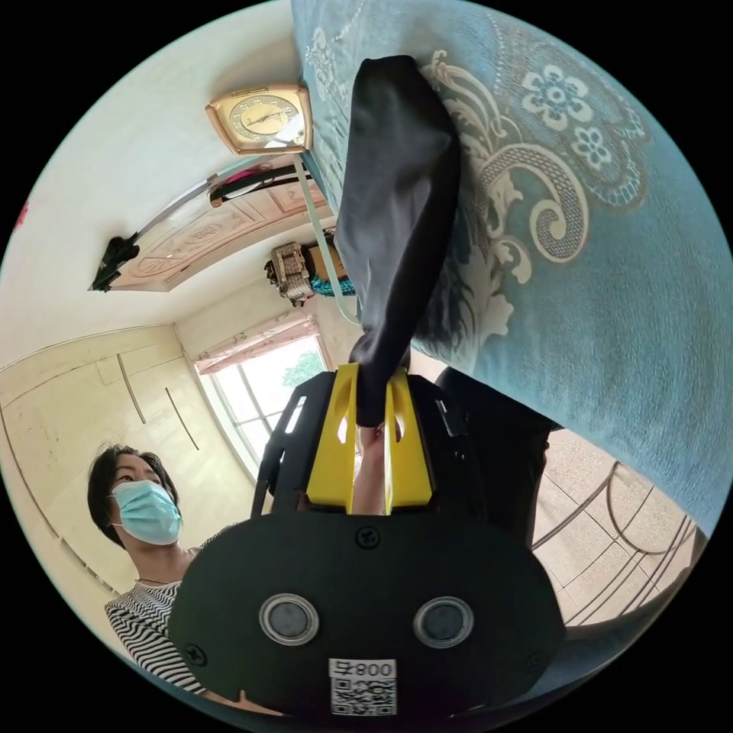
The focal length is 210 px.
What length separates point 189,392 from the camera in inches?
94.89

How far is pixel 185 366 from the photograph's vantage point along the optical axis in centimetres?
241.6

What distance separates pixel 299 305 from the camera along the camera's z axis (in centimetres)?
217.6

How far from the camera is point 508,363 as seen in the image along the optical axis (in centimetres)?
11.2

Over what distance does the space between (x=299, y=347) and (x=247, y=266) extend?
48.05 inches

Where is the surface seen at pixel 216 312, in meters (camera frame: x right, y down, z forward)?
(-2.001, -0.770, 2.324)

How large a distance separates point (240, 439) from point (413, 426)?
12.792 ft

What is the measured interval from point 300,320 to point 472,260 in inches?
101.01

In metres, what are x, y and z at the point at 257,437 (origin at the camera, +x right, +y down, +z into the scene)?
(-1.853, 1.082, 3.176)

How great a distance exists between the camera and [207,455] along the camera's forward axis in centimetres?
238.9

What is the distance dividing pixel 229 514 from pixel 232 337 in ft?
8.32

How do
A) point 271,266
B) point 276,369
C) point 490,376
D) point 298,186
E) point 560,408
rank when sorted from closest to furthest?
point 560,408
point 490,376
point 298,186
point 271,266
point 276,369

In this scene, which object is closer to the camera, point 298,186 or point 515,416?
point 515,416

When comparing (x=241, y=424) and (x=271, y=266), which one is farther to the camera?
(x=241, y=424)

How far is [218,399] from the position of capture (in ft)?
9.36

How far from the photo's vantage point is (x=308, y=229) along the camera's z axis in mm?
1508

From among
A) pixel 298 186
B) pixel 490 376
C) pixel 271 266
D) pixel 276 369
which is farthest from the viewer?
pixel 276 369

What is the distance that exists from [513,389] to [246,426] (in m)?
3.75

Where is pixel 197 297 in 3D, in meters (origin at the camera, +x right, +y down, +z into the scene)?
(-1.942, -0.836, 1.870)

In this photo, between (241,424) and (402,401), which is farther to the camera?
(241,424)

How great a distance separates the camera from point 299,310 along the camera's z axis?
2442 mm

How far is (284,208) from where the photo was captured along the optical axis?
1.15m

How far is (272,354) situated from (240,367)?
572 millimetres
